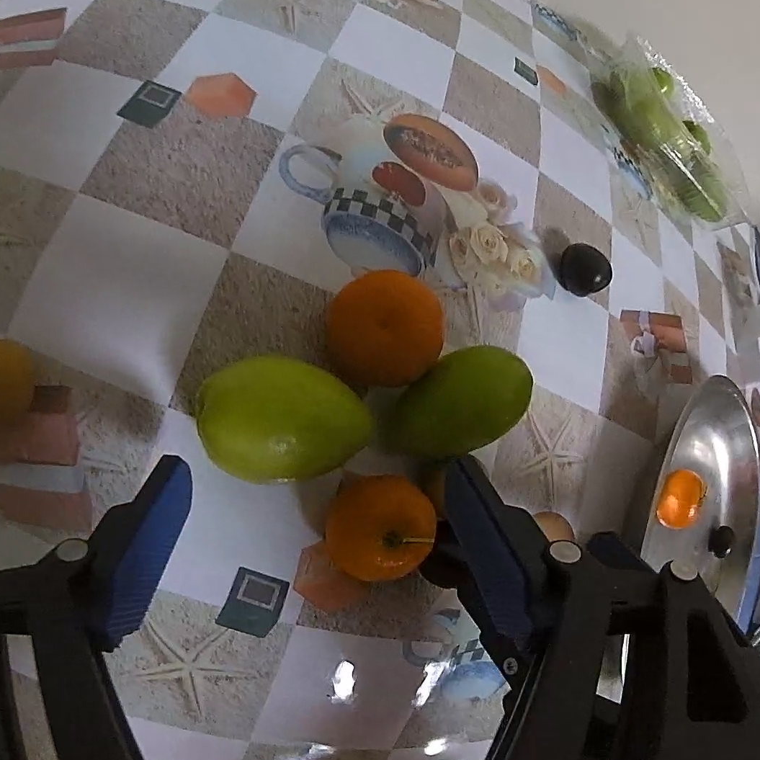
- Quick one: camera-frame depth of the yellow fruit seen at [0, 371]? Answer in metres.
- 0.112 metres
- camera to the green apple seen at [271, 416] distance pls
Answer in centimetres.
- 11.8 centimetres
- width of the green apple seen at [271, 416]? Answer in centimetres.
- 3.6 centimetres
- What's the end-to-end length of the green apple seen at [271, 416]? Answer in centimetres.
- 5.2 centimetres
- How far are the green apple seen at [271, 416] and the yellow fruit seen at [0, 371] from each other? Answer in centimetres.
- 8.7 centimetres
